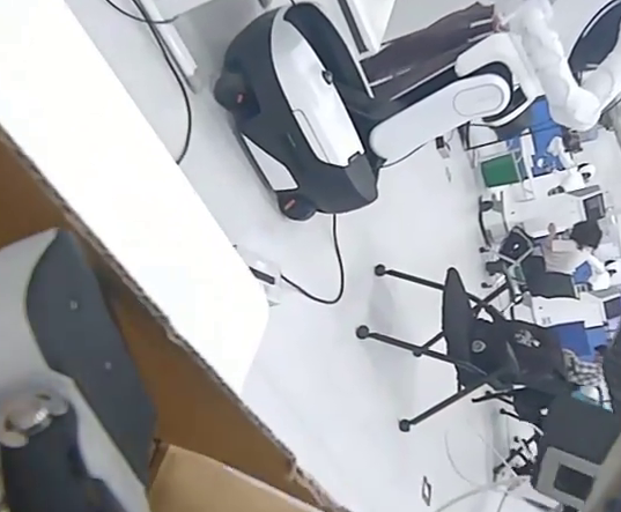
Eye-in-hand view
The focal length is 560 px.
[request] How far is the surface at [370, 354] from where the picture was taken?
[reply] 2.53 m
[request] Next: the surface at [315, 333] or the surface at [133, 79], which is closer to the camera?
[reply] The surface at [133, 79]
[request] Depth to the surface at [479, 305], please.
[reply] 2.72 m
